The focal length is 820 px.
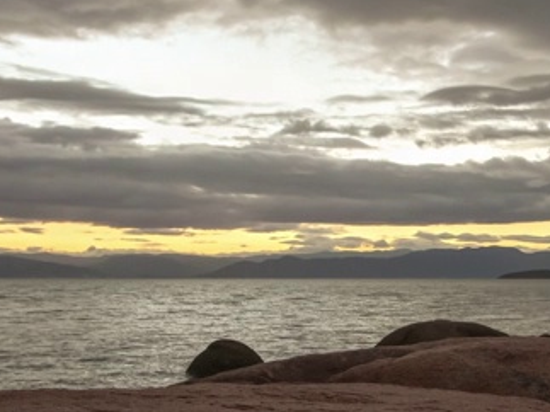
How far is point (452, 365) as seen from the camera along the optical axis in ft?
29.1

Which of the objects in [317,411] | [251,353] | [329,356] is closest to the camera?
[317,411]

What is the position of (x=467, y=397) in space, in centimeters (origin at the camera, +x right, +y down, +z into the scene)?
(173, 173, 723)

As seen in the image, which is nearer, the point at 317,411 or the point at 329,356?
the point at 317,411

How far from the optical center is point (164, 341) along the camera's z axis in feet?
164

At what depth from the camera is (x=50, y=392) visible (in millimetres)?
7187

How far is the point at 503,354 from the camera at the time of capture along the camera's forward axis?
8968 mm

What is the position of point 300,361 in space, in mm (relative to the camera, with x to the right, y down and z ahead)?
(364, 2211, 11640)

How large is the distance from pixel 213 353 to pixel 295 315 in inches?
1925

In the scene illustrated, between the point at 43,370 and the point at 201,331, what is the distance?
2321cm

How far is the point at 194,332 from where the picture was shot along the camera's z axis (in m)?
56.7

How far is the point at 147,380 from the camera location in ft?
107

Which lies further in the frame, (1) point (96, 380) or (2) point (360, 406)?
(1) point (96, 380)

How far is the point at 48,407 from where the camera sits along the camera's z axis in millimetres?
6339

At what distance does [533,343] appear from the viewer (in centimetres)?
937

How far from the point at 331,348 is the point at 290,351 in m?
2.53

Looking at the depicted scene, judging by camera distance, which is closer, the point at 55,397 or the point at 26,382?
the point at 55,397

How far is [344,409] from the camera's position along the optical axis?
659 centimetres

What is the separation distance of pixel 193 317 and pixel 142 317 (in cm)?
451

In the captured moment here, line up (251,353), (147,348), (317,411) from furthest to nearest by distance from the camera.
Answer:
(147,348) > (251,353) > (317,411)

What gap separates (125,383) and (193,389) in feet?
82.6

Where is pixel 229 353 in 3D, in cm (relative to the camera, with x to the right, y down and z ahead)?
(-161, 527, 2966)

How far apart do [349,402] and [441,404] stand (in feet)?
2.64
